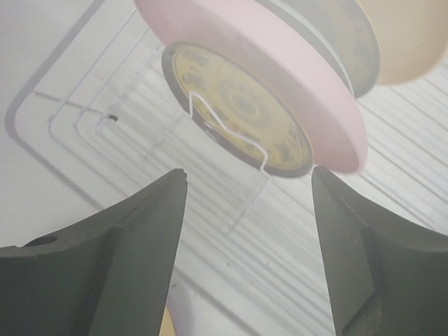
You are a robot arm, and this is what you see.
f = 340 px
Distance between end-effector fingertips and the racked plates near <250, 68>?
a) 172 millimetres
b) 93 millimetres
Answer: b
